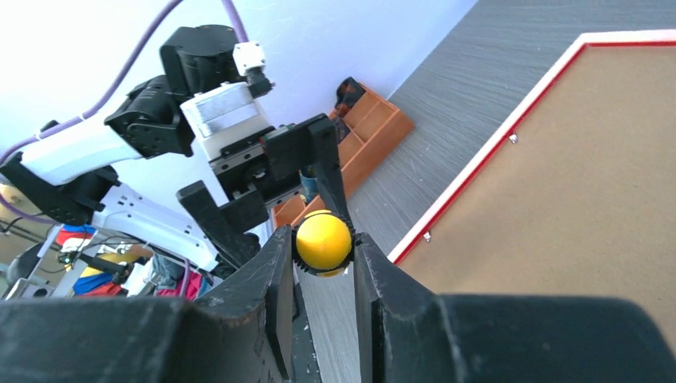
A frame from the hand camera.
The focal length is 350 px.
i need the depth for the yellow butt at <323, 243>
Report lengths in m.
Approximately 0.127 m.
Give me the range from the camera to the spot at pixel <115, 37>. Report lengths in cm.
Approximately 67.4 cm.
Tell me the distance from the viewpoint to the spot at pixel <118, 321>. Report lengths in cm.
Approximately 3.2 cm.
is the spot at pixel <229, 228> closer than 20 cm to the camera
No.
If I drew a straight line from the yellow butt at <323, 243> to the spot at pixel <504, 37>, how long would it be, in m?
Approximately 0.616 m.
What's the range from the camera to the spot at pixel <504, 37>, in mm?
Approximately 585 mm.
